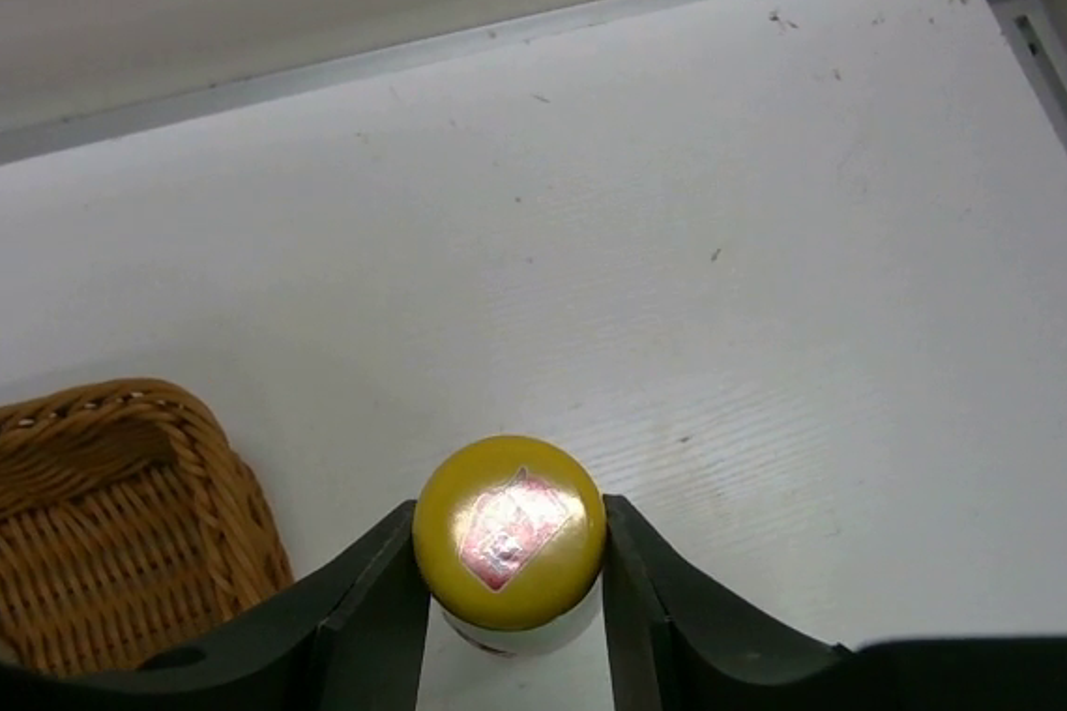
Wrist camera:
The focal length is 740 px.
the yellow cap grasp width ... 32 millimeters
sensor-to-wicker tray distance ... 297 millimeters
